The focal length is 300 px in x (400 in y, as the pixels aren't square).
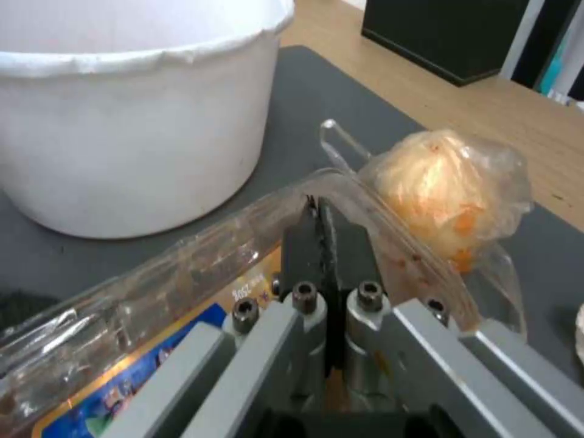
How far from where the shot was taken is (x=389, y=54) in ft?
1.510

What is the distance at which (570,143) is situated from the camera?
1.056 ft

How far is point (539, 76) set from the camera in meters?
0.559

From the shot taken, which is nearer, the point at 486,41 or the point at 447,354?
the point at 447,354

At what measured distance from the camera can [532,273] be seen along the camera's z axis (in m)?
0.198

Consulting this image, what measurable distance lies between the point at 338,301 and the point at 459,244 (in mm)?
123

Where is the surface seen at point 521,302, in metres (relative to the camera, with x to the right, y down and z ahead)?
(0.140, 0.040, 0.182)

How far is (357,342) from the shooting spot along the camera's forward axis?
0.304 ft

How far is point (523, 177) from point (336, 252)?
148mm

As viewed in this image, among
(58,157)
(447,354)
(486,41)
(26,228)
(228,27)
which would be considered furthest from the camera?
(486,41)

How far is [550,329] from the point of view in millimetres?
173

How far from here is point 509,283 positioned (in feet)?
0.625

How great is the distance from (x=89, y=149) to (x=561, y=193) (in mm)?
357

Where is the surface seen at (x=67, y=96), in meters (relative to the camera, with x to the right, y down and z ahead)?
(-0.100, -0.040, 0.131)

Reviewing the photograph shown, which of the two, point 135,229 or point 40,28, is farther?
point 40,28

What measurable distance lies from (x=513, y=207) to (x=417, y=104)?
199mm

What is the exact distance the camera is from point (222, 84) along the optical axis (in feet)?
0.540

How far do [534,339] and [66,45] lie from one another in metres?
0.387

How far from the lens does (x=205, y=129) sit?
17.4 cm

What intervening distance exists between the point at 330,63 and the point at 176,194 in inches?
11.44

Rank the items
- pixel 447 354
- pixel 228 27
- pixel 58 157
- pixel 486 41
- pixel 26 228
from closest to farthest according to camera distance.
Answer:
pixel 447 354 → pixel 58 157 → pixel 26 228 → pixel 228 27 → pixel 486 41

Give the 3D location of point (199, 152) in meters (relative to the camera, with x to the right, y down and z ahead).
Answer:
(-0.057, -0.030, 0.180)

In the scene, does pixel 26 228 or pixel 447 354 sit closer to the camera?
pixel 447 354
